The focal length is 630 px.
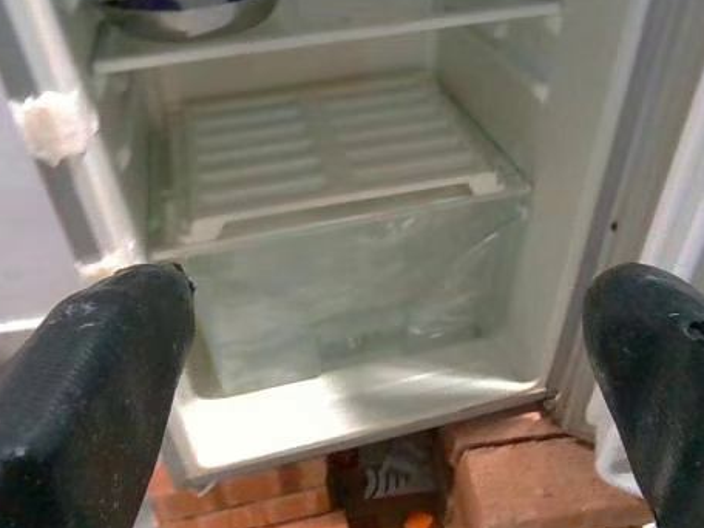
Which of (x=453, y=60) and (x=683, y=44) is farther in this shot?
(x=453, y=60)

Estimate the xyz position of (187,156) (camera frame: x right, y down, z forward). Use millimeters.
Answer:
(-166, -108, 632)

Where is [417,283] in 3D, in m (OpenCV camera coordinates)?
(0.069, 0.021, 0.669)

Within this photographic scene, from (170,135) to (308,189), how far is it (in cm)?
18.6

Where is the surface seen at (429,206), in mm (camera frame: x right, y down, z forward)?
(72, -54, 587)

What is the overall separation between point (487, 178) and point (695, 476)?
537 mm

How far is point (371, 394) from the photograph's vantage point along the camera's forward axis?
69.4 centimetres

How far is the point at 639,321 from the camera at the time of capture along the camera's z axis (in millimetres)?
81

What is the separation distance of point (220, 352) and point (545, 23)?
0.442m

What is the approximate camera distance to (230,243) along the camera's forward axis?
0.558 m

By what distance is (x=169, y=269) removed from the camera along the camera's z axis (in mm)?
99

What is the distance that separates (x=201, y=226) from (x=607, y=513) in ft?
1.654

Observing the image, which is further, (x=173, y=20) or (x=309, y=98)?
(x=309, y=98)

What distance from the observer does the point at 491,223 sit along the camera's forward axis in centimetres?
63.4

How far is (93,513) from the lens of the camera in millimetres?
67

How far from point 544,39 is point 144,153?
37.6cm

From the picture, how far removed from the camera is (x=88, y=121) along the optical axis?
0.407 m

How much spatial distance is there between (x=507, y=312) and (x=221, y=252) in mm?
338

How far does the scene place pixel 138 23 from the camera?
456mm

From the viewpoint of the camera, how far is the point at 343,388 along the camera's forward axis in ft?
2.301

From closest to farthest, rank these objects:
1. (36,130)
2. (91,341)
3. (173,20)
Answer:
(91,341) → (36,130) → (173,20)

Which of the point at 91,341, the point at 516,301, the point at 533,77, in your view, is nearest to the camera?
the point at 91,341

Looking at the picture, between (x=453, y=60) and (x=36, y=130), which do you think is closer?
(x=36, y=130)
